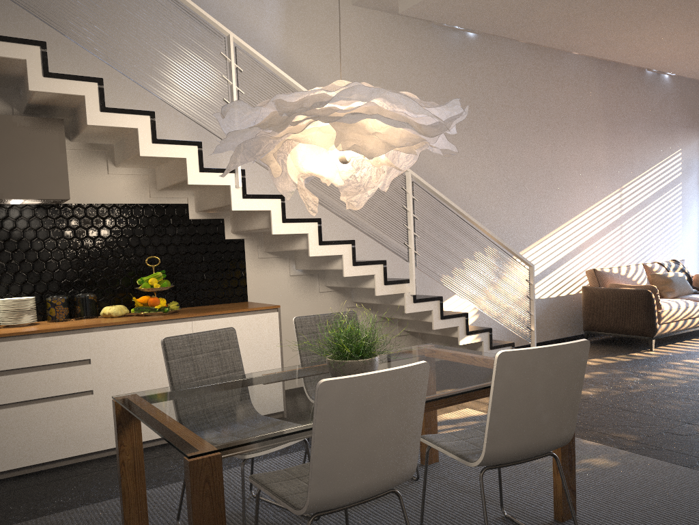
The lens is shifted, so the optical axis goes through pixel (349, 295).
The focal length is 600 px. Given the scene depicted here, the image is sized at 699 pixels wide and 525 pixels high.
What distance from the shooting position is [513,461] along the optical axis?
2.37 meters

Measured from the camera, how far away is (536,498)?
303cm

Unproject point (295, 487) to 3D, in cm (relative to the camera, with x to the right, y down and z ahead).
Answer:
(-19, 68, 216)

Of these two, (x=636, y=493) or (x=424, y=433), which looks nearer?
(x=636, y=493)

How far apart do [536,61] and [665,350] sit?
142 inches

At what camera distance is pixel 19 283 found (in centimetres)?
419

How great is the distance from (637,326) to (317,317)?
4696 mm

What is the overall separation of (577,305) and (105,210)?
225 inches

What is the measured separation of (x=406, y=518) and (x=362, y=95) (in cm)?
151

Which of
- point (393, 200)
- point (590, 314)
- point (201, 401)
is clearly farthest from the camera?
point (590, 314)

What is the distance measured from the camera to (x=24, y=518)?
10.2ft

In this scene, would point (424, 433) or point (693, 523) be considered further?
point (424, 433)

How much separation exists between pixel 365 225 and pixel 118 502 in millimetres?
2567

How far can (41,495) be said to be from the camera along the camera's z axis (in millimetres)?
3400

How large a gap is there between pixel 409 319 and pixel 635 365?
241cm

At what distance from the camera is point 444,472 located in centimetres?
343

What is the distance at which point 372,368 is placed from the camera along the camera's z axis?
2.61 meters

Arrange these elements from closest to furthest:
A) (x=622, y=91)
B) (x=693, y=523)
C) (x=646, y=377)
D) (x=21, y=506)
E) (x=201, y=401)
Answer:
(x=201, y=401) < (x=693, y=523) < (x=21, y=506) < (x=646, y=377) < (x=622, y=91)

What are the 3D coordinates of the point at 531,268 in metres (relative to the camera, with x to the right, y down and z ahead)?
(1.73, -0.26, 5.74)

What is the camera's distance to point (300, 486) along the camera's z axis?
2169 mm

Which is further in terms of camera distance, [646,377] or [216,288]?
[646,377]

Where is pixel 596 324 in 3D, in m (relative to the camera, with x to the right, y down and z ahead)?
(2.95, 0.34, 7.22)

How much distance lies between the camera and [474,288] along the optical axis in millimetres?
5322
